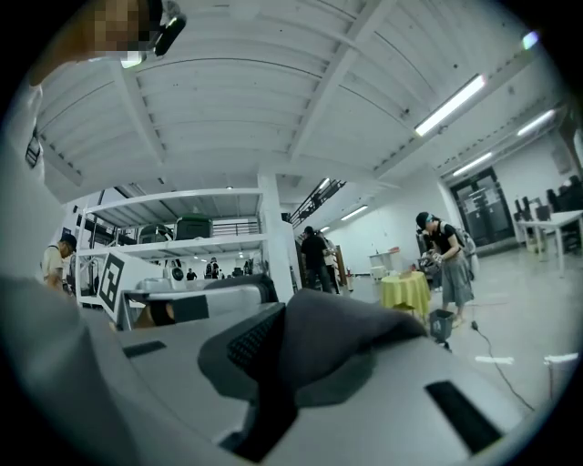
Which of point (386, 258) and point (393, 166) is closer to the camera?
point (393, 166)

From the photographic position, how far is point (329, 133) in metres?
1.715

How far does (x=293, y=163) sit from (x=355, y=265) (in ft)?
14.278

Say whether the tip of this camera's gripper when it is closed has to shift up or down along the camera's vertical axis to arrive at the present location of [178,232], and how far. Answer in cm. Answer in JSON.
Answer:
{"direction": "up", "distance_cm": 7.4}

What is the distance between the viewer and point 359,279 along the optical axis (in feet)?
13.923

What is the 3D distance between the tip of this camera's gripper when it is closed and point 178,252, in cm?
152.3

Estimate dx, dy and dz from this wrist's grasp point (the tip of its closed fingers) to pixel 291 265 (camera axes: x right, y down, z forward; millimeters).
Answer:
(-19, 777, 3633)

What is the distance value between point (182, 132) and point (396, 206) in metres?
4.833

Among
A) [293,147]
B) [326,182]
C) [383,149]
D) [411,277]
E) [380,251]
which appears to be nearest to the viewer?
[411,277]

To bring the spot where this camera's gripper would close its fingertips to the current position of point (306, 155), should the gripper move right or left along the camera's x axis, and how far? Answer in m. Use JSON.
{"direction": "right", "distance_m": 0.239}

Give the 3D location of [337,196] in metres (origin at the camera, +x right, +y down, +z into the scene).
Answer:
(1.350, -1.187, 3.969)

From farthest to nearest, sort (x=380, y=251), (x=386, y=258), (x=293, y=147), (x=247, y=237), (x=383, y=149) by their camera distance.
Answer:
(x=380, y=251) > (x=386, y=258) > (x=383, y=149) > (x=293, y=147) > (x=247, y=237)

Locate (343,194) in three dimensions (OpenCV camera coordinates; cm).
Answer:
(149.6, -120.5, 381.2)

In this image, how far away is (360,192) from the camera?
3678mm

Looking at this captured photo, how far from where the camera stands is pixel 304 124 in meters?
1.392

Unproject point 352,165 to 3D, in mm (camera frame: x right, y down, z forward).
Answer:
(1206, -1432, 2502)

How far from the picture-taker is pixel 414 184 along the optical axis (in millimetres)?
2751

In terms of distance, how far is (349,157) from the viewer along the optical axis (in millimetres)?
2277

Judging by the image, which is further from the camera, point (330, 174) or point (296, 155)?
point (330, 174)

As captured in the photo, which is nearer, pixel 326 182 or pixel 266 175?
pixel 266 175

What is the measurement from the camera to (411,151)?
181.9 centimetres

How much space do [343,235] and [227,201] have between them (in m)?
4.949

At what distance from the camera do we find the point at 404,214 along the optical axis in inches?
123.52

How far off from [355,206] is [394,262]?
7.797 feet

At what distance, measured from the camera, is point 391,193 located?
11.268ft

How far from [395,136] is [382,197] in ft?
7.514

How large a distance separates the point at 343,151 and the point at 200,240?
249.0 centimetres
